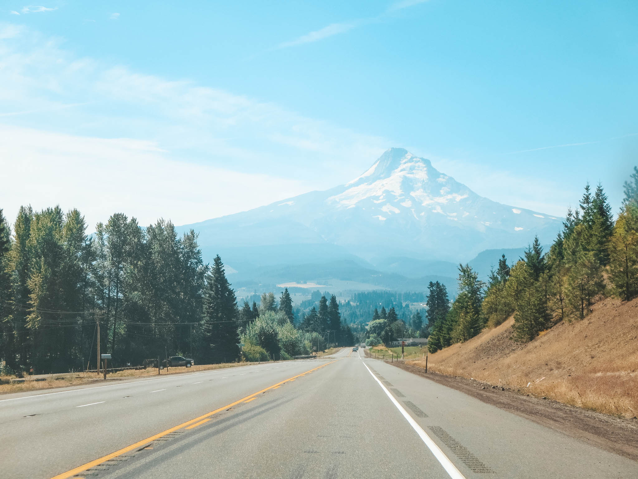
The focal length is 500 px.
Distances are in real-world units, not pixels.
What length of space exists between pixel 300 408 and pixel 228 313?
224ft

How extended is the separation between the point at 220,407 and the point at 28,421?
4.25 meters

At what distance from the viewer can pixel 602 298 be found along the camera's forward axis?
107ft

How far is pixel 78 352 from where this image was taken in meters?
65.7

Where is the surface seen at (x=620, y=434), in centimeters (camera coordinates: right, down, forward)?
(595, 386, 984)

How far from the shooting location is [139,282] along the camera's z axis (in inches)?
2776

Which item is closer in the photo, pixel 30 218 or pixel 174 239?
pixel 30 218

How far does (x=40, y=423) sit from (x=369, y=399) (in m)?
8.94

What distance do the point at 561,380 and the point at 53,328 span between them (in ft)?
183

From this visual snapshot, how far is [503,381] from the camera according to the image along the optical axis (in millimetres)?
26375

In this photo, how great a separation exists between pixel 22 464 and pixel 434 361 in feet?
202

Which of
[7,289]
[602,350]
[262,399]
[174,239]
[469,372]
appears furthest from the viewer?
[174,239]

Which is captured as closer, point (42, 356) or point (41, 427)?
point (41, 427)

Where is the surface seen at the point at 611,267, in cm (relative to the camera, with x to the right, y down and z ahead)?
(1690, 161, 2878)

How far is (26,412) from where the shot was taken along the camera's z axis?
39.9 ft

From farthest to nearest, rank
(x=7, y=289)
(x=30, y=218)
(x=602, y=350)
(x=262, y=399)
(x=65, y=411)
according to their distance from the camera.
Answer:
(x=30, y=218) → (x=7, y=289) → (x=602, y=350) → (x=262, y=399) → (x=65, y=411)

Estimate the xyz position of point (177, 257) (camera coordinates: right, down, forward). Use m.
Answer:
(-21.66, 2.79, 76.25)

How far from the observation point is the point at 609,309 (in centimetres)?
2872

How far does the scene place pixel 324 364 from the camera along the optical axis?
51.2 meters

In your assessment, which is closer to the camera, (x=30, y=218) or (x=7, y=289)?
(x=7, y=289)

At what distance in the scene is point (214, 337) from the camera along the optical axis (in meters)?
77.7

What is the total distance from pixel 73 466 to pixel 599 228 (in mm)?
39083

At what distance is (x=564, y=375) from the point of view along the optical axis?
73.6ft
